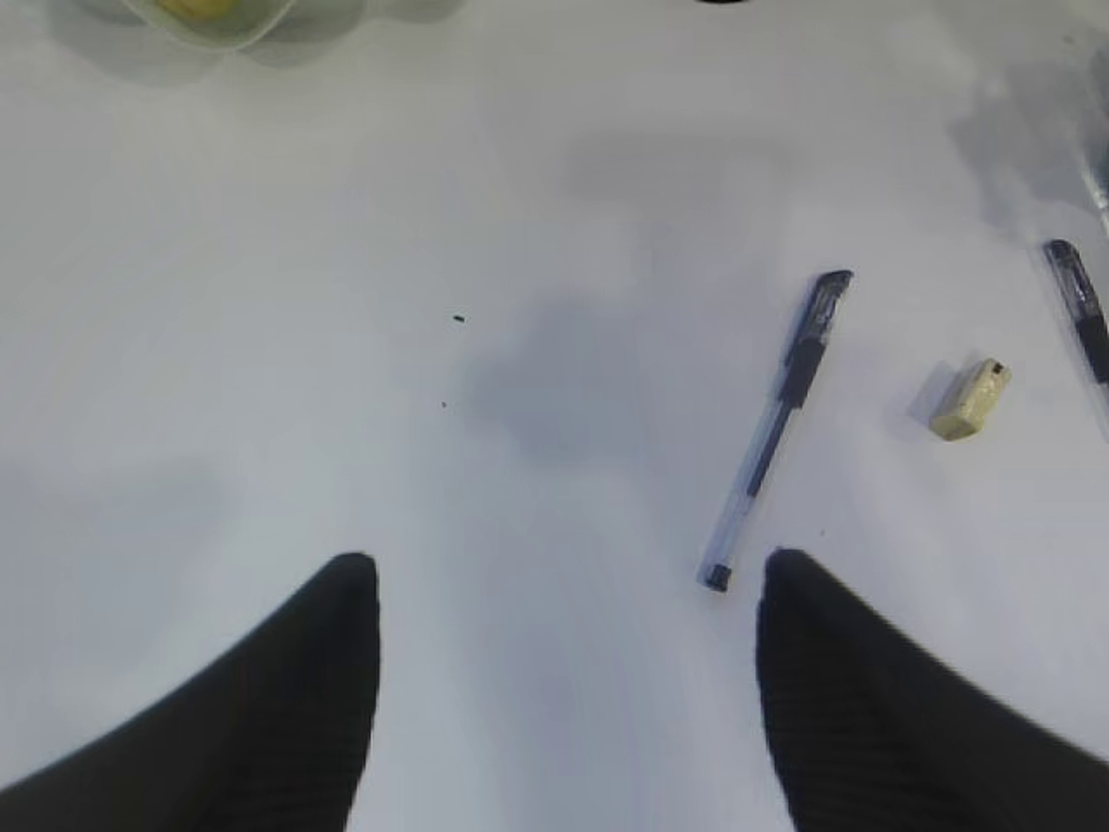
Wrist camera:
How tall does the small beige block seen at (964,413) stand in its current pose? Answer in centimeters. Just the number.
2.1
